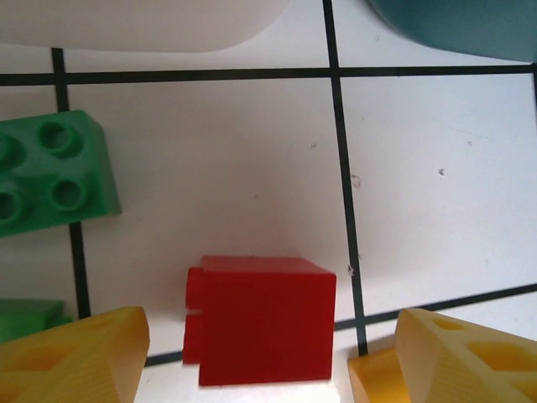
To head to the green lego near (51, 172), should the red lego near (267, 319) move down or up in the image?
Up.
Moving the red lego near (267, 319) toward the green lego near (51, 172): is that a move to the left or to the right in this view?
Left.
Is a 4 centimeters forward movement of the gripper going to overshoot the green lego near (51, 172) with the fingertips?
Yes.
